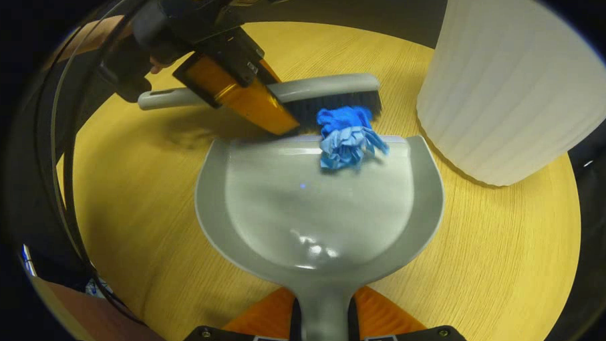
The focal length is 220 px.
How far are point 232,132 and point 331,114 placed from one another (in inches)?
5.40

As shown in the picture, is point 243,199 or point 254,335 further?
point 243,199

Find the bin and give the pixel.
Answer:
[508, 79]

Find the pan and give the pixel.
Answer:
(322, 212)

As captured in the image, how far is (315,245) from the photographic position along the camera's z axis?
16.9cm

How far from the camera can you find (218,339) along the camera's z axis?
5.8 centimetres

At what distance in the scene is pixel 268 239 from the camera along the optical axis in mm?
175

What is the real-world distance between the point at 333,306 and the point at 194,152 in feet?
0.857

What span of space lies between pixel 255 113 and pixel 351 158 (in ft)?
0.329

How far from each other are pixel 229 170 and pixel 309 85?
0.410ft

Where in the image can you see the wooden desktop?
[496, 265]

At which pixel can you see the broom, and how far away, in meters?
(329, 87), 0.198 meters

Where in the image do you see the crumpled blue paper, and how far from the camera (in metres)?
(349, 136), 0.186 metres

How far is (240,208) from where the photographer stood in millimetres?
192

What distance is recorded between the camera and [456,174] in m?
0.216

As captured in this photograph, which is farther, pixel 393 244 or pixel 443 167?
pixel 443 167

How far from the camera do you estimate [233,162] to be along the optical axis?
0.720 feet

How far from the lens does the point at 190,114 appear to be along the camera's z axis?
302 millimetres

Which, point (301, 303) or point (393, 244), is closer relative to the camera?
point (301, 303)

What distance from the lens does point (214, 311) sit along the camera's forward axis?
0.163 metres

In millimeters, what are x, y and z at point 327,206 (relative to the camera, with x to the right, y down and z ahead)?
(22, 37, 190)

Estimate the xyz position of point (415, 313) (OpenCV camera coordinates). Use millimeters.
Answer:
(109, 159, 143)
